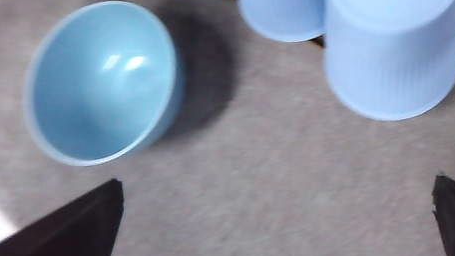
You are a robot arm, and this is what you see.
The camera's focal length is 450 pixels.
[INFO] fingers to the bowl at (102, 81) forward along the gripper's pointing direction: 24 cm.
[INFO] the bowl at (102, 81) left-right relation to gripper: Left.
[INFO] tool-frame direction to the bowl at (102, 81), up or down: Down.
